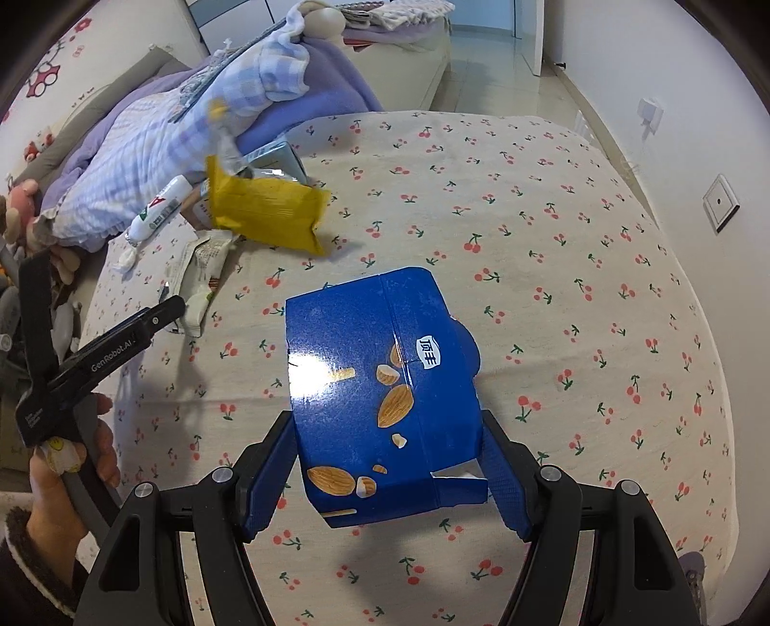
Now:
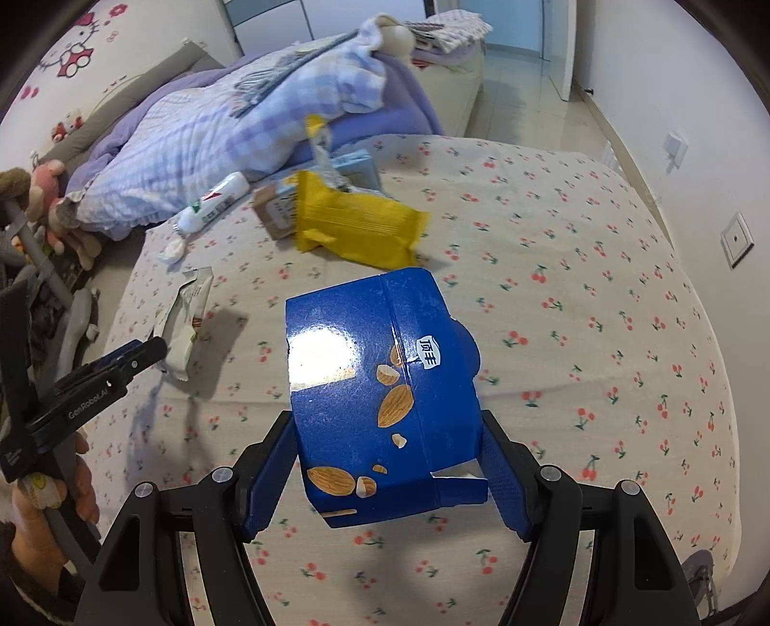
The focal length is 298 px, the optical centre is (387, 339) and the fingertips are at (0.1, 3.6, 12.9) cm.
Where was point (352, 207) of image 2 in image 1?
[252, 192]
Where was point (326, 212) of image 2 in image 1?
[231, 199]
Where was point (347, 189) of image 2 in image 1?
[250, 175]
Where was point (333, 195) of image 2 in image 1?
[234, 182]
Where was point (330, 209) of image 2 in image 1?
[234, 196]
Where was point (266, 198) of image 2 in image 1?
[193, 199]
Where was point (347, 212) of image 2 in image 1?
[248, 198]
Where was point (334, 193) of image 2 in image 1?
[235, 180]
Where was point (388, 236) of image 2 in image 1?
[290, 218]
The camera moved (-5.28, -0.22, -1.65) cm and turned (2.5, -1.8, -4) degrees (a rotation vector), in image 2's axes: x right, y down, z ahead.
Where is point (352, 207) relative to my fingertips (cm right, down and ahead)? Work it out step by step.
Match in image 1: (252, 192)
Lens distortion: too large to triangulate
Depth by eye ≈ 20.7 cm
Right of the camera ≈ -2.7 cm
Down from the camera ≈ -9.9 cm
From the fingertips = (right, down, depth) − fingertips = (-2.7, -9.9, 20.7) − (0.1, 3.6, 12.9) = (-2.8, -13.5, 7.8) cm
If I closed now, would that point be between the fingertips? no
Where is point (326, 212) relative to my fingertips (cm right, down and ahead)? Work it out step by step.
Match in image 1: (231, 199)
Lens distortion: too large to triangulate
Depth by eye ≈ 21.7 cm
Right of the camera ≈ -4.9 cm
Down from the camera ≈ -10.1 cm
From the fingertips = (right, down, depth) − fingertips = (-4.9, -10.1, 21.7) − (0.1, 3.6, 12.9) = (-5.0, -13.7, 8.8) cm
If I closed now, would that point be between the fingertips? no
